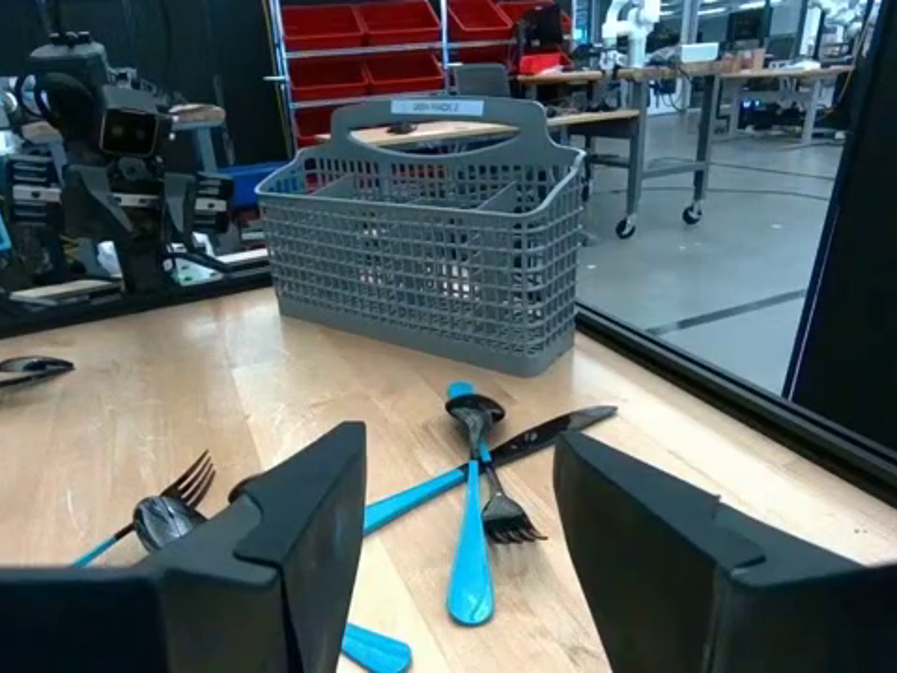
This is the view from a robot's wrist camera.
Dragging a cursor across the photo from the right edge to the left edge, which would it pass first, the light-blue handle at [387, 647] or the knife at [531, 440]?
the knife
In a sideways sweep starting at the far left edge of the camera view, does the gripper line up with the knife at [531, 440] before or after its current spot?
after
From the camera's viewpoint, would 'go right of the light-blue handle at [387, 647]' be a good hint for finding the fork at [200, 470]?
no
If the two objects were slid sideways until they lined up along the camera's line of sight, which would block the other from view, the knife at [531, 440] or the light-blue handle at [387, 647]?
the light-blue handle
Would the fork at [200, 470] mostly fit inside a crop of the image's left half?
yes
